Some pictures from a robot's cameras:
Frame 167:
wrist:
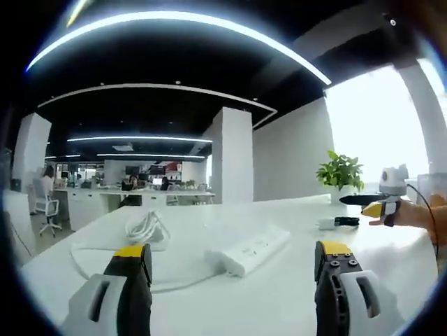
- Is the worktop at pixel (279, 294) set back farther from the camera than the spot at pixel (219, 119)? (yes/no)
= No.
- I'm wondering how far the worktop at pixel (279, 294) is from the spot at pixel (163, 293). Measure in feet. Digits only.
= 0.5
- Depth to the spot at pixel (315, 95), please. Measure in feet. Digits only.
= 7.3
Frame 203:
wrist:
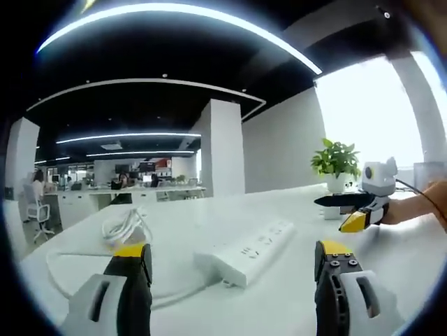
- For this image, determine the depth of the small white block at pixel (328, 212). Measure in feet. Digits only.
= 1.1
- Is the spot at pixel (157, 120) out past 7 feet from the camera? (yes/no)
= Yes.
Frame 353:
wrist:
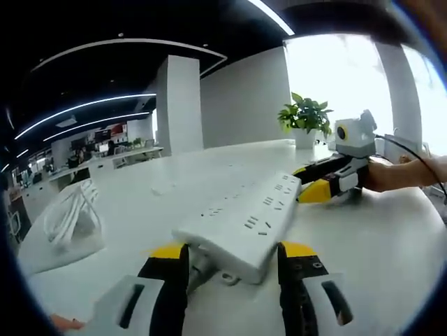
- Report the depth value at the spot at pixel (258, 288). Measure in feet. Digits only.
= 0.3
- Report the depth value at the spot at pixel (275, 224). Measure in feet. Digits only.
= 0.4
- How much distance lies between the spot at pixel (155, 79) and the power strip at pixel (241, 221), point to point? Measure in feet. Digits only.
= 13.5
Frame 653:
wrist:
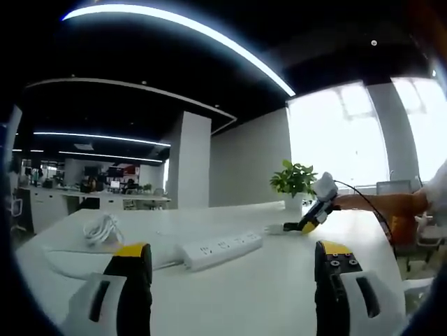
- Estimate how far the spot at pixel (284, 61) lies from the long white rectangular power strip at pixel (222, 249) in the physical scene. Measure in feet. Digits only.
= 8.2
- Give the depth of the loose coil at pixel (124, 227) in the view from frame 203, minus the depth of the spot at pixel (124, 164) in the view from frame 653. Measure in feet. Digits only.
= -13.0
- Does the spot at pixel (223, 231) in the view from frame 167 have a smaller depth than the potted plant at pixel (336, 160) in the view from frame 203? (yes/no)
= Yes.
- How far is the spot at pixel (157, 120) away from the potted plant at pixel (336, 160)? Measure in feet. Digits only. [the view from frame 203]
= 13.9
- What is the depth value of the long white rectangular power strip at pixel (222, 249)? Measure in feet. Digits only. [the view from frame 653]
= 0.9
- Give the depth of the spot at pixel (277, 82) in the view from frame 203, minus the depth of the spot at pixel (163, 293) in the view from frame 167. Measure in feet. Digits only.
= 7.3
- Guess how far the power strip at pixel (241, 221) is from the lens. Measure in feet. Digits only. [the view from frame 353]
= 0.4
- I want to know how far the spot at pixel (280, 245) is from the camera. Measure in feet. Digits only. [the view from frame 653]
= 1.1
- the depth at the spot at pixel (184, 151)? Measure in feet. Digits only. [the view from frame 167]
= 17.8
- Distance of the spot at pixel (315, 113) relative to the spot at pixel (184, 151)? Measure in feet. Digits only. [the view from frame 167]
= 15.1
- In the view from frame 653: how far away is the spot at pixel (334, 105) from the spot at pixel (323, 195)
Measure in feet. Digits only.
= 8.0
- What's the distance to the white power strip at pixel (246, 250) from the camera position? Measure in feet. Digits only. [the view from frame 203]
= 0.6
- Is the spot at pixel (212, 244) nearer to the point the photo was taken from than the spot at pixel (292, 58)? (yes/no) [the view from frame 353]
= Yes.
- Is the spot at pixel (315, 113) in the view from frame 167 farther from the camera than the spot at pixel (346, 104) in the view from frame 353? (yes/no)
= Yes.
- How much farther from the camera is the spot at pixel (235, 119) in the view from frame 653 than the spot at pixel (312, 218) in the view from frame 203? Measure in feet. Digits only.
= 9.9
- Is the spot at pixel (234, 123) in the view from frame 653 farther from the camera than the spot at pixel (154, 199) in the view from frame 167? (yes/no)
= Yes.
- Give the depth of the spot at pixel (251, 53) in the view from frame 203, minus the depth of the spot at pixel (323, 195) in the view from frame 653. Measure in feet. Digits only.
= 4.3
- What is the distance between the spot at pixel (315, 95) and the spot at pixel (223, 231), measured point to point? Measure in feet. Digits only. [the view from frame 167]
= 9.9
